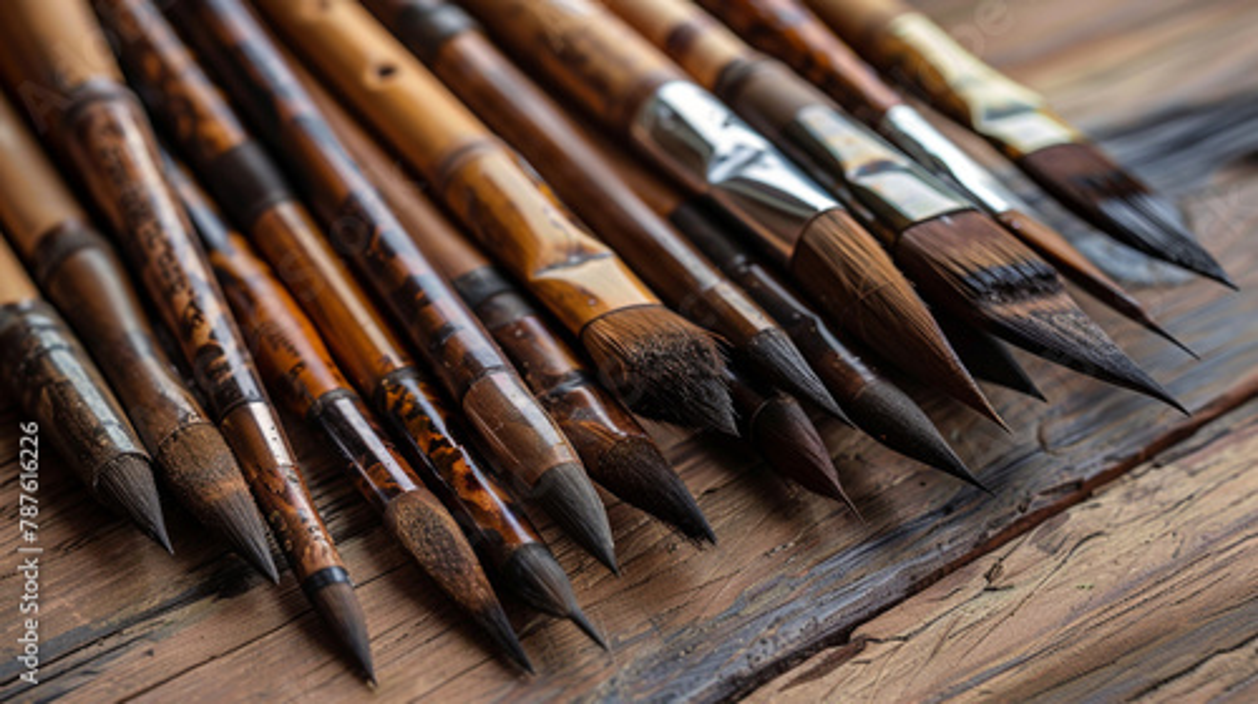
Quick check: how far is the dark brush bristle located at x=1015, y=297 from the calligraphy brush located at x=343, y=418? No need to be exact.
12 centimeters
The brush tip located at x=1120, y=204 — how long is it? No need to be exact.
5 centimeters
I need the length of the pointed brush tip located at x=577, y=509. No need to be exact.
2 centimeters
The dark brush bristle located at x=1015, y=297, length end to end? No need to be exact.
6 centimeters
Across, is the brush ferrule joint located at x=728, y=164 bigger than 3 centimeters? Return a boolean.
false
